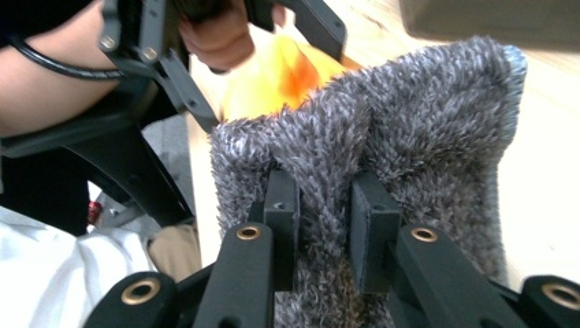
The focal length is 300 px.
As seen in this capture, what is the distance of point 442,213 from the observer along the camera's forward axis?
98mm

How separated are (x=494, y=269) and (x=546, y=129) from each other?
5.76 inches

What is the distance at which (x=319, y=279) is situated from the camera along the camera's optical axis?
0.087 meters

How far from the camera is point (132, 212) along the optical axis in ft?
4.306

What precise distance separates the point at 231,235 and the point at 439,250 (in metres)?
0.045

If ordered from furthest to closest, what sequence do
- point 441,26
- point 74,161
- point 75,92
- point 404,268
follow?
point 74,161 → point 75,92 → point 441,26 → point 404,268

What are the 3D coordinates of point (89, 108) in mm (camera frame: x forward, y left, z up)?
(352, 239, 66)

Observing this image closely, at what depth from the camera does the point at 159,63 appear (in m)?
0.146

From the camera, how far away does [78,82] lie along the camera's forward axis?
311mm

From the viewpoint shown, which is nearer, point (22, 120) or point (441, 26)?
point (441, 26)

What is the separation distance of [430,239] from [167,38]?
14.1 cm

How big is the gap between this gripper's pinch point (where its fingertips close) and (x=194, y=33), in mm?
136

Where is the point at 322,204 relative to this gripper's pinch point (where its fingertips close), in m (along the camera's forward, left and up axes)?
(-0.029, 0.000, -0.005)

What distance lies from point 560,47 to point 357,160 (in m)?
0.268

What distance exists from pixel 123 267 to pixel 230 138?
0.300 metres

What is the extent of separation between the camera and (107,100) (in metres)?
0.356

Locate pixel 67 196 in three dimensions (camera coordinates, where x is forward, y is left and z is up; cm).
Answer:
(106.8, 80.3, -11.7)

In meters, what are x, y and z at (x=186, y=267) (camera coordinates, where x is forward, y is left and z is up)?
(0.328, 0.114, -0.114)

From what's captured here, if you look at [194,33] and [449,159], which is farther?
[194,33]

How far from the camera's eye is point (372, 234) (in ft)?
0.236

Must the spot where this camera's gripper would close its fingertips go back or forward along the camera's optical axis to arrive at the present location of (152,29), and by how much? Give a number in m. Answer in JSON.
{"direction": "forward", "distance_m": 0.030}

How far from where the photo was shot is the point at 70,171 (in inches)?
44.70

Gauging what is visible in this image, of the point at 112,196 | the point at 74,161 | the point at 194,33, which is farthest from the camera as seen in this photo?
the point at 112,196

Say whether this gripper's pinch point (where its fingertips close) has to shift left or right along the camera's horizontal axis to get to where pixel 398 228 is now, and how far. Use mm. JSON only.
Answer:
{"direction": "right", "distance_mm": 17}

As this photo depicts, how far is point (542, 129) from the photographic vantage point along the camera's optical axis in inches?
8.00

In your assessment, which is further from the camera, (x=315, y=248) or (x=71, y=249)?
(x=71, y=249)

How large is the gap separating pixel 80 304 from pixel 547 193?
0.368 metres
